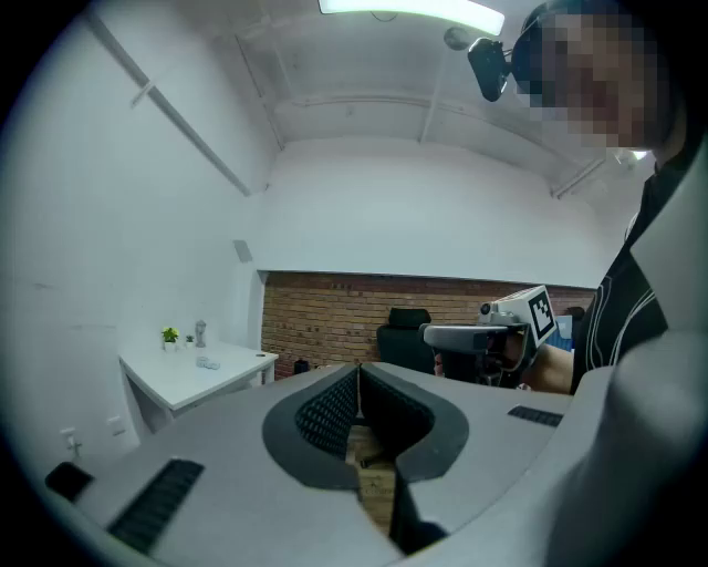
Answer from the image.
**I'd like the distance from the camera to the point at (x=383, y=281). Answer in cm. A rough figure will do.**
151 cm

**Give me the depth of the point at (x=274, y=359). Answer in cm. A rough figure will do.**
102 cm

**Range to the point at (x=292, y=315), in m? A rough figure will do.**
1.50 m

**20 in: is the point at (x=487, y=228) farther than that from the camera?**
yes

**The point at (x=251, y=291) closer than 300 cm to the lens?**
yes

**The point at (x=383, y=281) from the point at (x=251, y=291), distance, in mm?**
1211 mm

